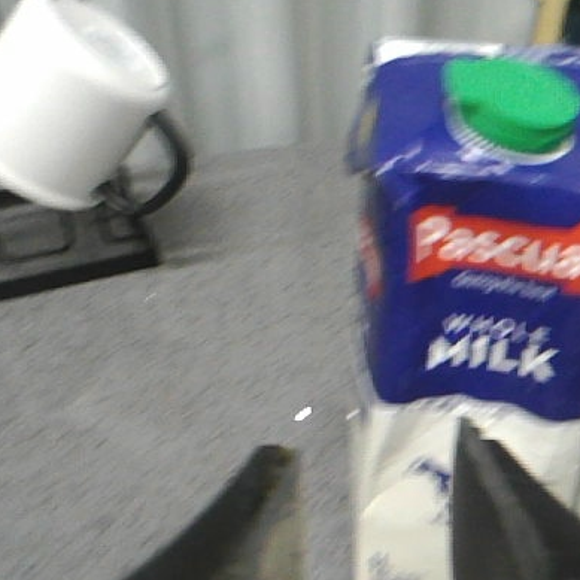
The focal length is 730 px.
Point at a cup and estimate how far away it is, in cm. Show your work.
Position in the image: (66, 88)
Opposite edges: (24, 195), (141, 37)
Apparent size = sqrt((141 - 24)^2 + (195 - 37)^2) = 197 px
Actual size: about 10.8 cm
Distance = focal length * actual size / apparent size = 730 * 10.8 / 197 = 40.0 cm
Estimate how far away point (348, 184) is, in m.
0.589
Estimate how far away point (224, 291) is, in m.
0.460
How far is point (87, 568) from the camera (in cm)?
29.7
